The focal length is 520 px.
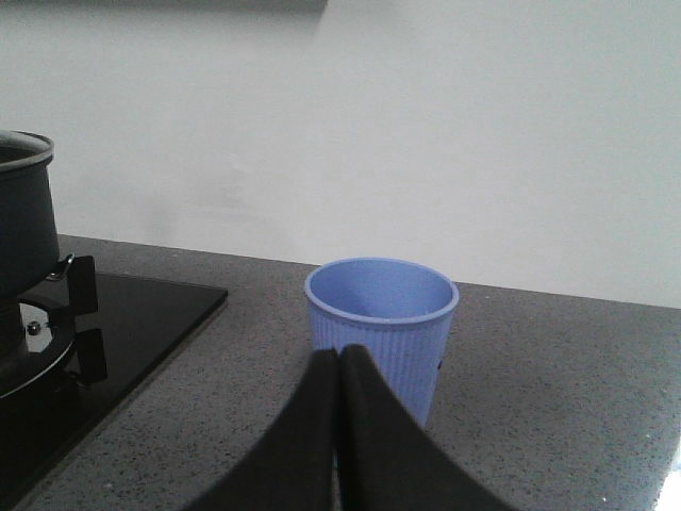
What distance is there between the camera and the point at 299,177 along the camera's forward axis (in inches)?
22.24

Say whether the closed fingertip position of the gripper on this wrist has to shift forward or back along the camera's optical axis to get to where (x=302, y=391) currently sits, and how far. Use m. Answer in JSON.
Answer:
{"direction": "back", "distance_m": 0.026}

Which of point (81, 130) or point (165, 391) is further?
point (81, 130)

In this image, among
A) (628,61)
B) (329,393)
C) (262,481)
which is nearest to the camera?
(262,481)

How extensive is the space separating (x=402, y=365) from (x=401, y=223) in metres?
0.311

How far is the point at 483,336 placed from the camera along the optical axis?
1.520ft

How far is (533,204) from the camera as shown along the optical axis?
526 mm

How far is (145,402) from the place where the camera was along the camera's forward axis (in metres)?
0.356

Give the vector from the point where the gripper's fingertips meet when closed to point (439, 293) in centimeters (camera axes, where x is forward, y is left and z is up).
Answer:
(18.3, -5.6, 0.3)

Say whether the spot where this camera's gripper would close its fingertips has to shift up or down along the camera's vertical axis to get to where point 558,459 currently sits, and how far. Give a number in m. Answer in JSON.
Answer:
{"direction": "down", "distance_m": 0.099}

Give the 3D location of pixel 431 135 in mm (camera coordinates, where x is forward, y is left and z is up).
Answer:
(524, -94, 107)

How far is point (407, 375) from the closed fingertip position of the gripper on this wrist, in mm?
157

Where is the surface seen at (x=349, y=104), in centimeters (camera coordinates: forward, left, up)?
(53.0, -1.2, 14.0)

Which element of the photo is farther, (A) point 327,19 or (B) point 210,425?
(A) point 327,19

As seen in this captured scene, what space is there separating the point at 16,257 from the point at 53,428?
112 mm

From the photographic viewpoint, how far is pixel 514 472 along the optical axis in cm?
30.9

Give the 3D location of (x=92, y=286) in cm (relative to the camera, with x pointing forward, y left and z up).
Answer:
(43.1, 20.0, -3.6)

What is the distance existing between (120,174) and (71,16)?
168mm

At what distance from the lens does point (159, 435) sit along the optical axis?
0.326 m

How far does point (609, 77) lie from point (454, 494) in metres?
0.506

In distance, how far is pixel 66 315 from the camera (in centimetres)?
42.6

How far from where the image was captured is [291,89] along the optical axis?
536mm

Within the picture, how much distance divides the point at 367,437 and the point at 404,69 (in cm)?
47.8

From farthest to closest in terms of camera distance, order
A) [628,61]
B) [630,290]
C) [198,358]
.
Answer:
1. [630,290]
2. [628,61]
3. [198,358]

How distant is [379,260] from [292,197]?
266mm

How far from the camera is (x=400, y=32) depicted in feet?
1.637
